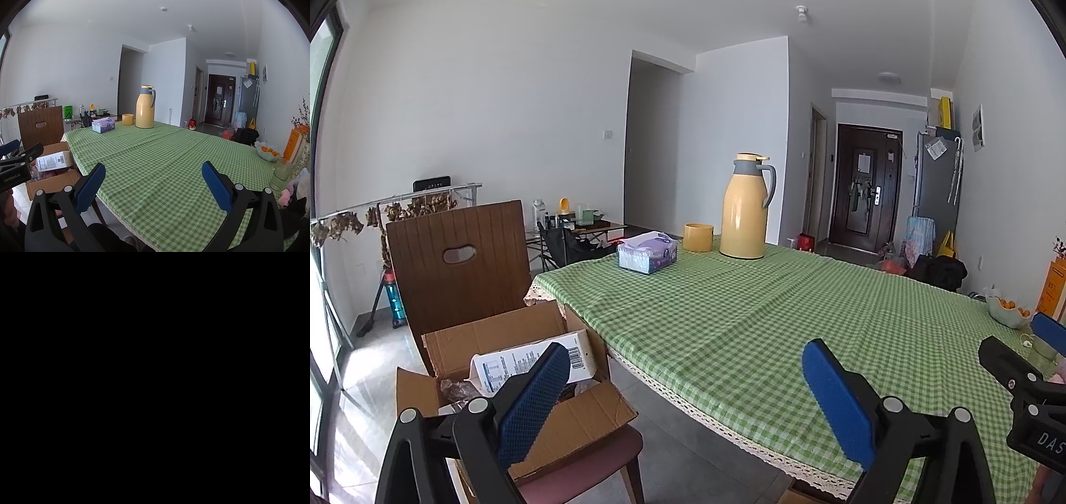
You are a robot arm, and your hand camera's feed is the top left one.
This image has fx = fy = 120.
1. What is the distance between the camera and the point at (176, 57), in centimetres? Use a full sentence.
The estimated depth of the point at (176, 57) from the camera is 284.4 centimetres.
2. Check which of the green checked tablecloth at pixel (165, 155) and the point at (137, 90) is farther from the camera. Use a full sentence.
For the green checked tablecloth at pixel (165, 155) versus the point at (137, 90), the deeper object is the point at (137, 90).
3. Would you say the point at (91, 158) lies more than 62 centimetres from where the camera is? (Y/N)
N
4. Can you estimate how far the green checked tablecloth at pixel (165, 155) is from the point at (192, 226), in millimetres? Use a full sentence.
distance from the point at (192, 226) to the green checked tablecloth at pixel (165, 155) is roughly 335 millimetres
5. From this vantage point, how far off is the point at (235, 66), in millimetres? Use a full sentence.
The camera is separated from the point at (235, 66) by 3405 millimetres.
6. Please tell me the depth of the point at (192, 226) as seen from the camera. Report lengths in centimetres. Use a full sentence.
The point at (192, 226) sits 18.3 centimetres from the camera.
